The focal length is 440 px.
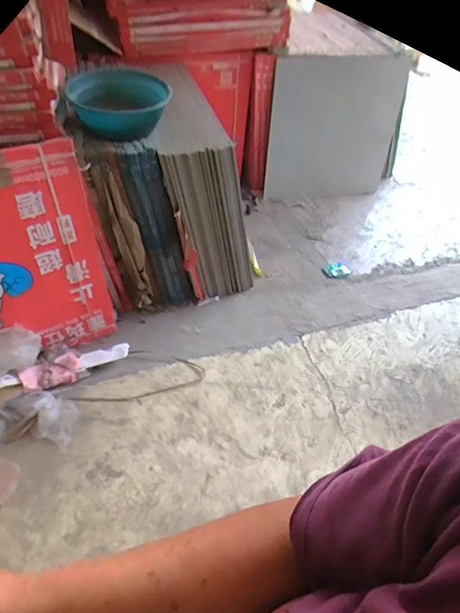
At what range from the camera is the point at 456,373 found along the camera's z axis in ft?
5.378

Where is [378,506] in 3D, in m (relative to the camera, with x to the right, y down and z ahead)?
(0.081, 0.110, 0.239)

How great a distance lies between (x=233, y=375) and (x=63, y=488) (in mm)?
658

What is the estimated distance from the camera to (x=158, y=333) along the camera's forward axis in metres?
1.809

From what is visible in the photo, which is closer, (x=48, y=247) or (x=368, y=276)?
(x=48, y=247)

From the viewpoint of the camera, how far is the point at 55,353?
1.576m

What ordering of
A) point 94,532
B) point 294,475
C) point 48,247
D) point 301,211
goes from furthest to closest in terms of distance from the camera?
point 301,211 > point 48,247 > point 294,475 > point 94,532

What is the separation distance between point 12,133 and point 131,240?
534 millimetres

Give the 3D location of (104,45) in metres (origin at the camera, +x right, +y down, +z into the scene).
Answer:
(-0.653, -1.353, 2.259)

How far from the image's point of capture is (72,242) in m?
1.560

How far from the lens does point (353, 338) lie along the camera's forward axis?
1726 mm

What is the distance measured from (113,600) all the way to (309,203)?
2.579 m

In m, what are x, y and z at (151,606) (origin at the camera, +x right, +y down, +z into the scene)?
(-0.052, 0.197, 0.286)

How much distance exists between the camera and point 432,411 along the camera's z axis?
1.523 meters

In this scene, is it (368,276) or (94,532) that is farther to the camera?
(368,276)

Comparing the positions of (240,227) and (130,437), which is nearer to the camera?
(130,437)

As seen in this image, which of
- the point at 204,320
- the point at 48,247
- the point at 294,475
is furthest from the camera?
the point at 204,320

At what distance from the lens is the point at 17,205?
1.386 meters

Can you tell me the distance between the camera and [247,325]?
1800 mm

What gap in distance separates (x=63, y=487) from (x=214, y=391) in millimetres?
562

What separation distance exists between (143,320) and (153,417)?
1.897 feet

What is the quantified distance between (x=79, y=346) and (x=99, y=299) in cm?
20.8

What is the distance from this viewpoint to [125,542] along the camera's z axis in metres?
1.215
